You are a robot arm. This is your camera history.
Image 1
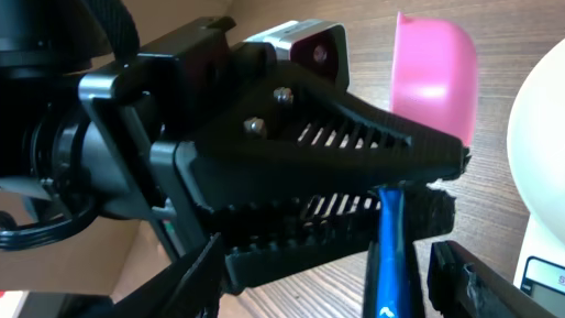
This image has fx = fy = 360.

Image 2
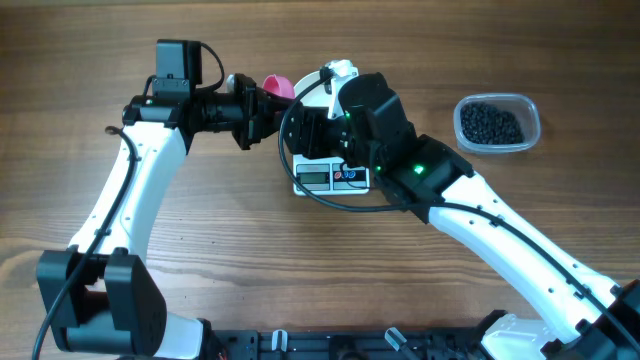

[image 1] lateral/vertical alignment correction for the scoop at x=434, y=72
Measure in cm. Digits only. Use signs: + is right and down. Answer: (+3.7, -3.6)
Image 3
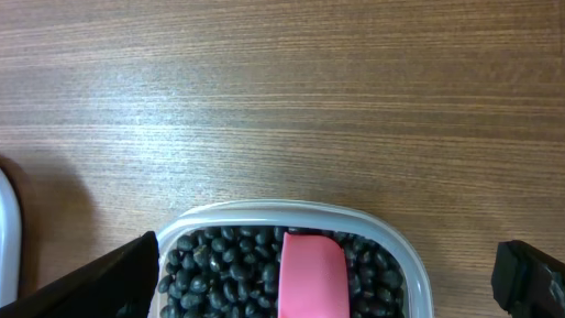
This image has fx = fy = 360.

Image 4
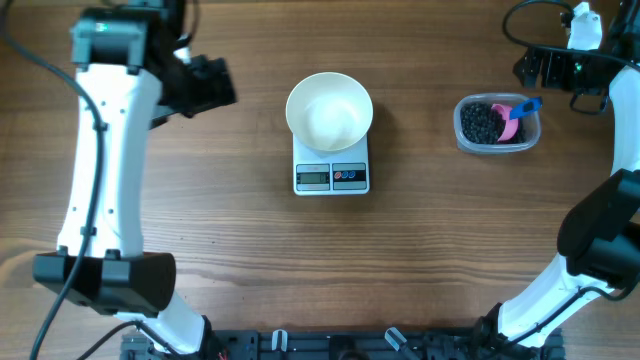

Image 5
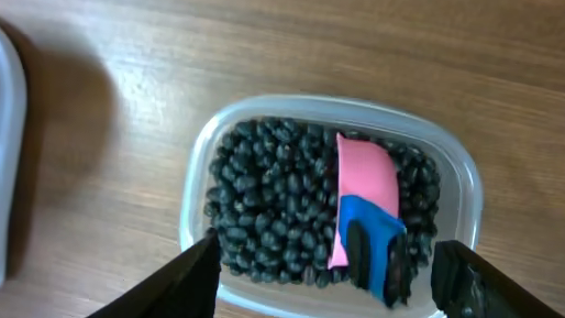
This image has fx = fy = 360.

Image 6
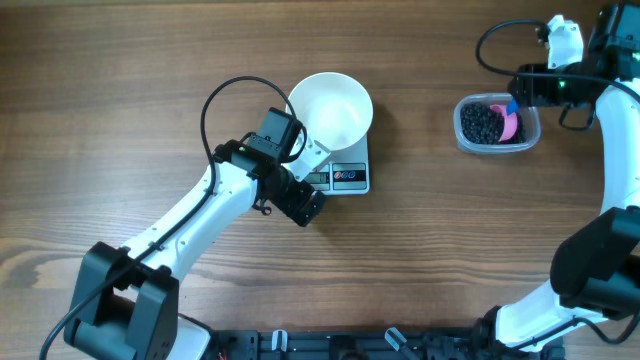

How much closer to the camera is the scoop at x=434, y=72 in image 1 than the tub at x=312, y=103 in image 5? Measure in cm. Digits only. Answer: 7.0
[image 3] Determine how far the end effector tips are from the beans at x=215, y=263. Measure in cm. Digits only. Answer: 12.7
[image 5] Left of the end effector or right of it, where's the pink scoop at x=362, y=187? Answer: right
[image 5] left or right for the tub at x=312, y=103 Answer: left
